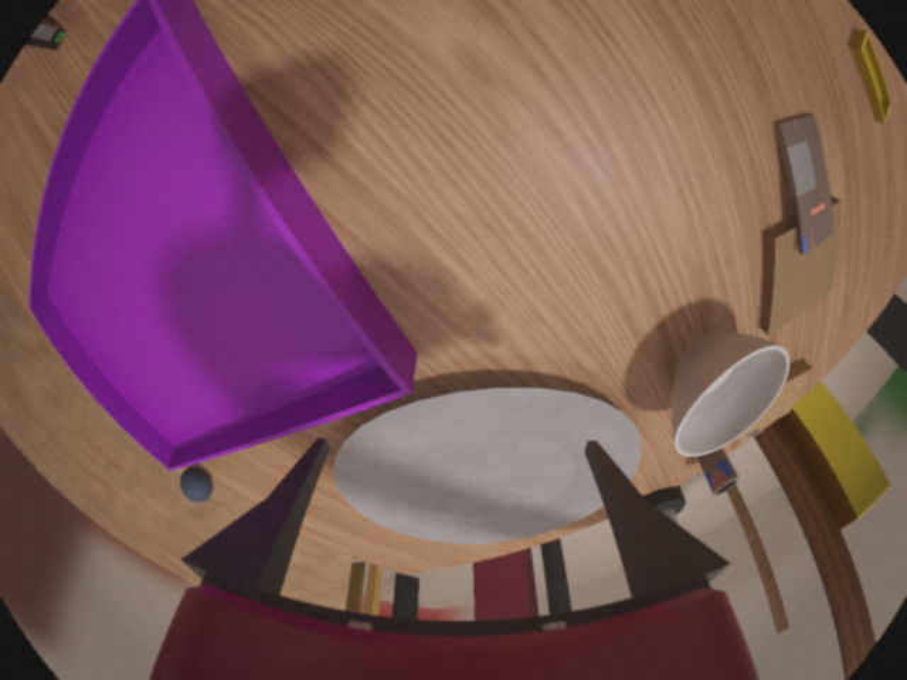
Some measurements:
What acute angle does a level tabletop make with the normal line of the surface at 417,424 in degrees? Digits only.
82
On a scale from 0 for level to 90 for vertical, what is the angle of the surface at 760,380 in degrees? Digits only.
66
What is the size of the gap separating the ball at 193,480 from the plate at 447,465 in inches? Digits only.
7
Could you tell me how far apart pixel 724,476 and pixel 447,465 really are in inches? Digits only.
10
